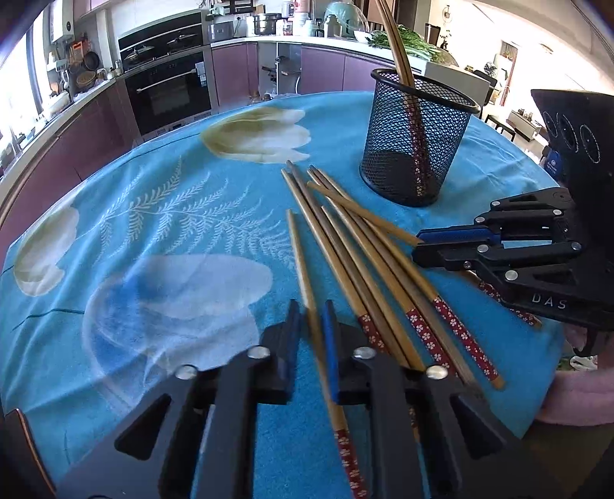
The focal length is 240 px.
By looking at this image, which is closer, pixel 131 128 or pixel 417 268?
pixel 417 268

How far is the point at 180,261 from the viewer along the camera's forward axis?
0.473 feet

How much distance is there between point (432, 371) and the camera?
65 mm

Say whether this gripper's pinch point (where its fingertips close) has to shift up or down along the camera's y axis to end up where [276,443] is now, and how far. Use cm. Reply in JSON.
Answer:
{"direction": "down", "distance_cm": 6.0}

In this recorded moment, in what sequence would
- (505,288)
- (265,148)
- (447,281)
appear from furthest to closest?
(265,148) > (447,281) > (505,288)

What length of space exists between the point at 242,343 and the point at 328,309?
0.050m

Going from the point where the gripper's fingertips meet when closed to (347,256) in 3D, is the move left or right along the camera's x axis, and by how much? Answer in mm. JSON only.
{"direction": "right", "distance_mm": 24}

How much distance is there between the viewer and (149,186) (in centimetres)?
18.2

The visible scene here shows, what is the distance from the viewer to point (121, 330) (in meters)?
0.110

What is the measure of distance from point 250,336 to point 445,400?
10.0cm

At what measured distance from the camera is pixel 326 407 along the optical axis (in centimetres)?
9.7

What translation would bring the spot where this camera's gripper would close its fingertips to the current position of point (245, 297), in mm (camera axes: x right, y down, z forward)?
(-37, -6, 3)

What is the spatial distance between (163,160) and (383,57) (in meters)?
0.838

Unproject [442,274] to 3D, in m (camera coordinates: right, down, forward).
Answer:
(0.092, 0.018, 0.145)

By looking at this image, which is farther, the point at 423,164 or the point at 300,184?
the point at 300,184

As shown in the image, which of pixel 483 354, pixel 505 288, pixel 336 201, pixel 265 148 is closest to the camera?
pixel 505 288

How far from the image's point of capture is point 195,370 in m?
0.065

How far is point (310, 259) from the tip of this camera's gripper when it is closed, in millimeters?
34

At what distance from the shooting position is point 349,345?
8.8cm

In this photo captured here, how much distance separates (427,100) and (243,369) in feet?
0.554

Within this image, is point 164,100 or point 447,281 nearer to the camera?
point 447,281

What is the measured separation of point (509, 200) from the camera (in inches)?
5.10

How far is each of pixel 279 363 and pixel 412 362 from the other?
0.247 feet

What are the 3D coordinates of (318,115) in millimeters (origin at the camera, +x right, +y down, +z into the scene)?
(11, -173, 275)

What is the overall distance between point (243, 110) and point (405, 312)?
287 millimetres

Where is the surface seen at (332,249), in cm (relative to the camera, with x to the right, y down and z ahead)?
(1.5, 0.1, 15.2)

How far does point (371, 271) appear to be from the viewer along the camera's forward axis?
0.474 feet
